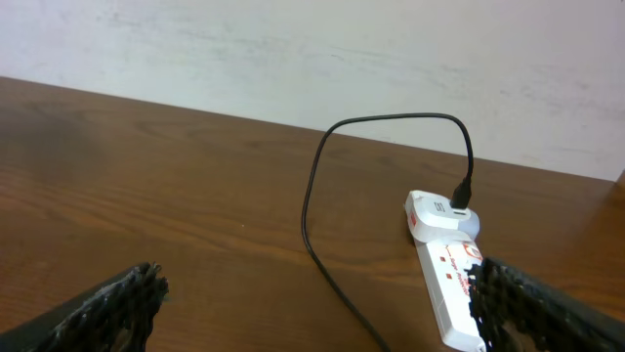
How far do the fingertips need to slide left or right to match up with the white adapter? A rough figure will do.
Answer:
0.14 meters right.
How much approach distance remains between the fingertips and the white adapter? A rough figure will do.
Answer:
0.20 meters.
